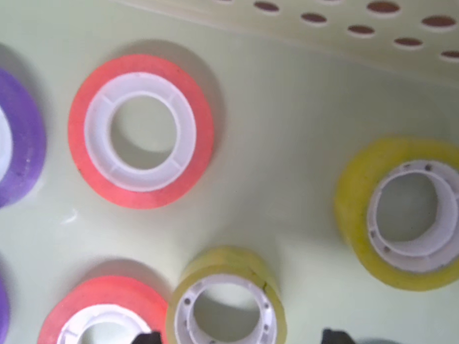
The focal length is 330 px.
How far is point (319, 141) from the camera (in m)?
0.133
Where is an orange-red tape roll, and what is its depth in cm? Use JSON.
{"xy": [110, 299], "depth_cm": 13.3}
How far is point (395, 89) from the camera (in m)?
0.128
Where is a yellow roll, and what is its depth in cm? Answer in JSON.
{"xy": [392, 154], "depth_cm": 11.7}
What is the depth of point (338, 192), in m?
0.130
